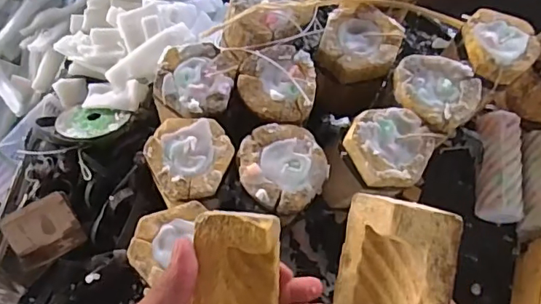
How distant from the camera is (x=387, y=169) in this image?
530 millimetres

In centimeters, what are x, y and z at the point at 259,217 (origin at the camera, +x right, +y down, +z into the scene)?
(-0.9, 4.4, 34.8)

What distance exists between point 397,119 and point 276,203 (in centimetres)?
16.0

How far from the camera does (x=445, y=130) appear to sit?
56.5 centimetres

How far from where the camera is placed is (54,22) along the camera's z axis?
74.7 centimetres

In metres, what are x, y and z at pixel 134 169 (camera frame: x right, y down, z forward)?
(-0.168, 0.021, 0.610)

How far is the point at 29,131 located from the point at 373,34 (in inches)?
17.76

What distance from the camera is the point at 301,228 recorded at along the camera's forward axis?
0.664 meters

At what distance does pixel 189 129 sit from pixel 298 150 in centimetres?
11.7

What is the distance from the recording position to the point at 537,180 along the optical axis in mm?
668

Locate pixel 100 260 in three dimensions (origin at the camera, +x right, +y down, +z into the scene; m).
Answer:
(-0.170, 0.107, 0.497)

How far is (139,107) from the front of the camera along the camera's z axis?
0.644 meters

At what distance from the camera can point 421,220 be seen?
0.341 m

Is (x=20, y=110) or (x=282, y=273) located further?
(x=20, y=110)

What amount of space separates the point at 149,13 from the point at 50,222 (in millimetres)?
298

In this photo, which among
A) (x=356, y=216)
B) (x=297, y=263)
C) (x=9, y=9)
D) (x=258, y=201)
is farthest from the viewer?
(x=9, y=9)

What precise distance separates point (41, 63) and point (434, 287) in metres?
0.614

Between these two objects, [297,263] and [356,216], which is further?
[297,263]

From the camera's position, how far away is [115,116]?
24.85 inches

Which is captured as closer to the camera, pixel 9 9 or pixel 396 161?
pixel 396 161

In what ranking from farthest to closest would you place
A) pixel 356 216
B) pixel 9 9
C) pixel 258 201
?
pixel 9 9 → pixel 258 201 → pixel 356 216

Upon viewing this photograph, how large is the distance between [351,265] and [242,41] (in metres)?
0.318

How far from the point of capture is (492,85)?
0.607 m
